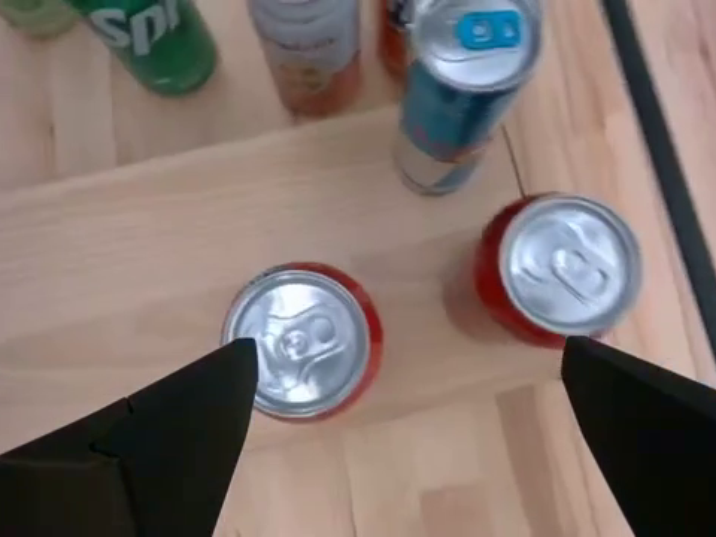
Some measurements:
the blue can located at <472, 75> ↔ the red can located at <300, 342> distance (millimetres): 121
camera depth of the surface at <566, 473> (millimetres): 330
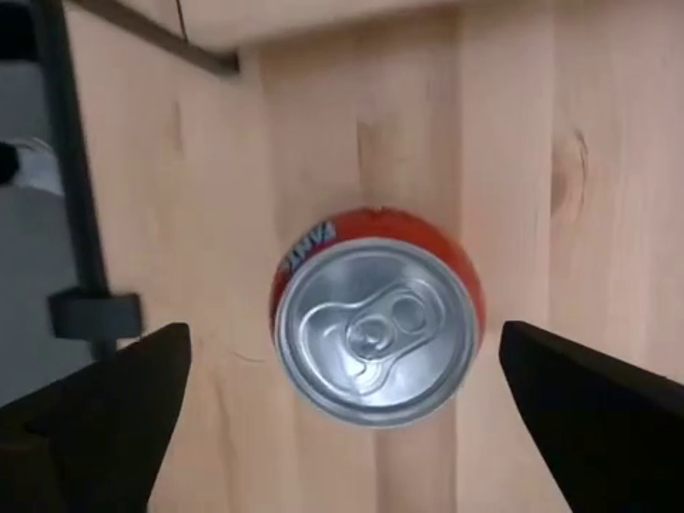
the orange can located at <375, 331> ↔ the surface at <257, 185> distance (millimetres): 141
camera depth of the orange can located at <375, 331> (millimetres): 120
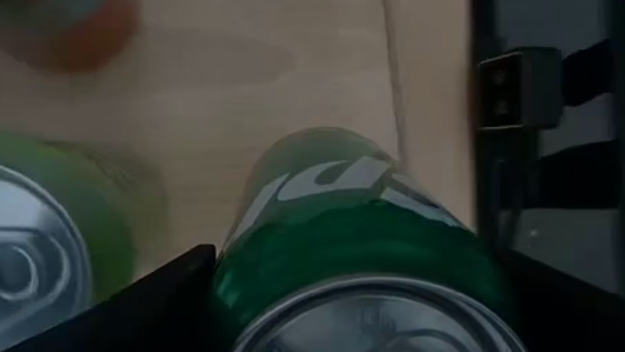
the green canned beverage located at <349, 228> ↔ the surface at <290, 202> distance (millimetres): 17
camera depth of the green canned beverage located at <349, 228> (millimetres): 80
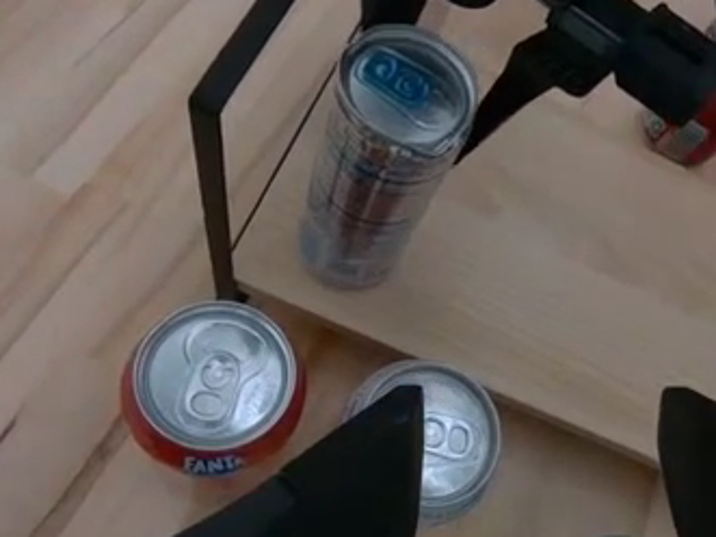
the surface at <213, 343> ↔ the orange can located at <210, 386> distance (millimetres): 16
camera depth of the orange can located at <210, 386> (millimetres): 257
